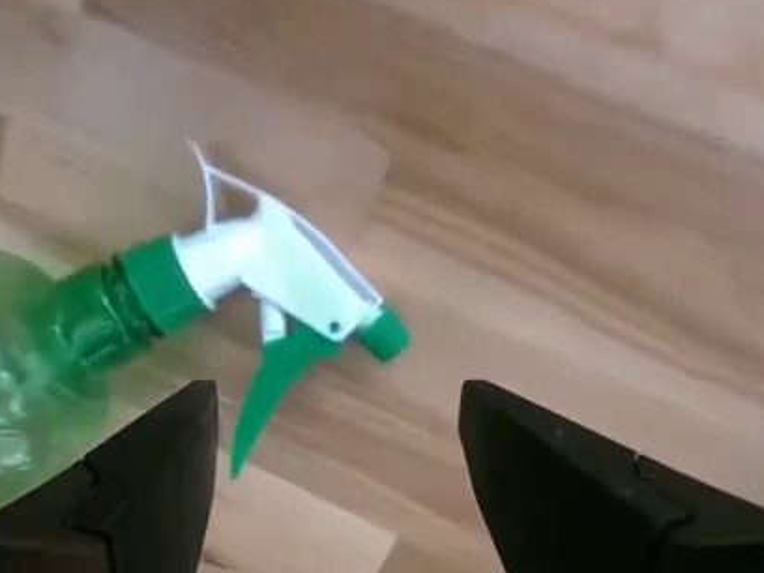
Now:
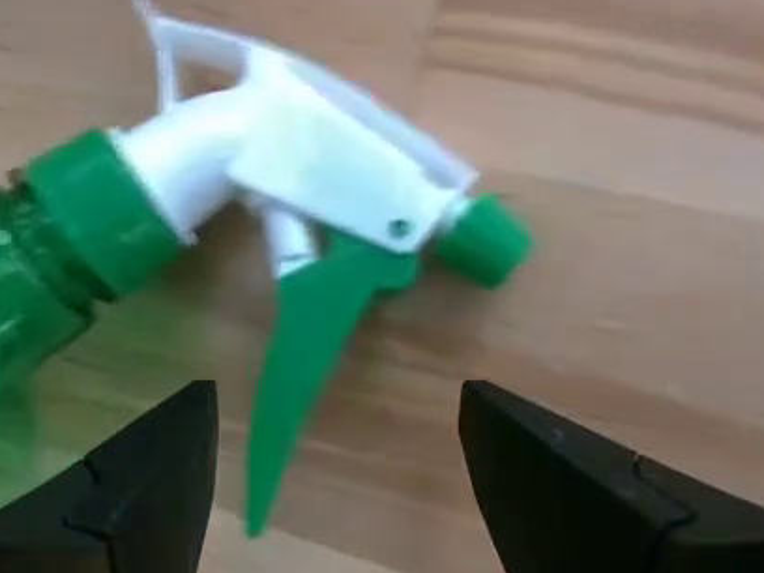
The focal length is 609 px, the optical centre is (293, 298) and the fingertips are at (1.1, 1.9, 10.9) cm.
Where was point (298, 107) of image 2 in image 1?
[286, 240]
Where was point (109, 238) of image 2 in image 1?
[165, 308]
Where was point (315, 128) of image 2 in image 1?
[295, 255]
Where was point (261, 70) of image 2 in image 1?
[267, 212]
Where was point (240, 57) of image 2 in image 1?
[255, 198]
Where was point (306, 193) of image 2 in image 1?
[285, 297]
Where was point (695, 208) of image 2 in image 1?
[502, 334]
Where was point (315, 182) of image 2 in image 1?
[291, 291]
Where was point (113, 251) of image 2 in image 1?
[166, 315]
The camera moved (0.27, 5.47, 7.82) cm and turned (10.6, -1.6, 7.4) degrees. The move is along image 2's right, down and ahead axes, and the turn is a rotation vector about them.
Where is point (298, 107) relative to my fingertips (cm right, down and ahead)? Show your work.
Same point in image 1: (286, 240)
Lens distortion: small
With the camera's turn undone = (286, 240) rotated by (-10.6, 1.6, -7.4) degrees = (303, 353)
Shift in y = 353 − 107 = 246 px
Pixels from centre = 353 − 298 = 55 px
Depth = (focal length × move down − pixels from centre × move ahead) ÷ shift = (609 × 5.47 − 55 × 7.82) ÷ 246 = (3331.23 − 430.1) ÷ 246 = 2901.13 ÷ 246 = 11.8 cm
Right of the camera = (x − centre x) × depth ÷ focal length = (298 − 293) × 11.8 ÷ 609 = 0.1 cm
Down from the camera = (y − centre y) × depth ÷ focal length = (107 − 298) × 11.8 ÷ 609 = -3.7 cm
Offset = (right, down, depth) − fingertips = (0.1, -3.7, 11.8) − (1.1, 1.9, 10.9) = (-1.0, -5.6, 0.9) cm
If I closed now, would that point be between the fingertips? no
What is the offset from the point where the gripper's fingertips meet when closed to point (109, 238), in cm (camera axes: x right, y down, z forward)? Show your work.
Same point in image 1: (165, 308)
Lens distortion: small
With the camera's turn undone = (165, 308) rotated by (-10.6, 1.6, -7.4) degrees = (190, 437)
Shift in y = 437 − 238 = 199 px
Pixels from centre = 437 − 298 = 139 px
Depth = (focal length × move down − pixels from centre × move ahead) ÷ shift = (609 × 5.47 − 139 × 7.82) ÷ 199 = (3331.23 − 1086.98) ÷ 199 = 2244.25 ÷ 199 = 11.3 cm
Right of the camera = (x − centre x) × depth ÷ focal length = (109 − 293) × 11.3 ÷ 609 = -3.4 cm
Down from the camera = (y − centre y) × depth ÷ focal length = (238 − 298) × 11.3 ÷ 609 = -1.1 cm
Offset = (right, down, depth) − fingertips = (-3.4, -1.1, 11.3) − (1.1, 1.9, 10.9) = (-4.5, -3.0, 0.4) cm
If I closed now, would that point be between the fingertips? no
